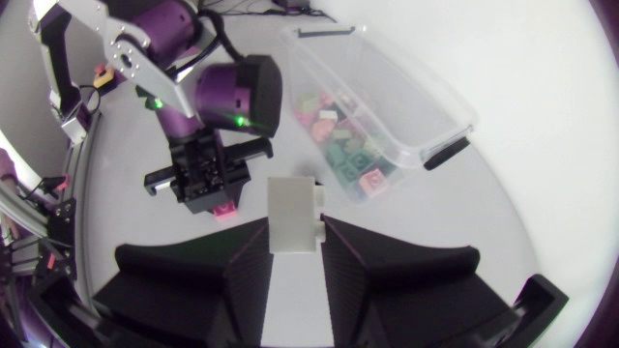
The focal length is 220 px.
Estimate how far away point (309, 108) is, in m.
0.344
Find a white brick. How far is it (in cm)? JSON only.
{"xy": [292, 213], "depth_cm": 10.1}
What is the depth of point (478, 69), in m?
0.369
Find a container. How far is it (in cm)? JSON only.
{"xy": [406, 107], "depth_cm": 34.2}
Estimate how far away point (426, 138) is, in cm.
32.3
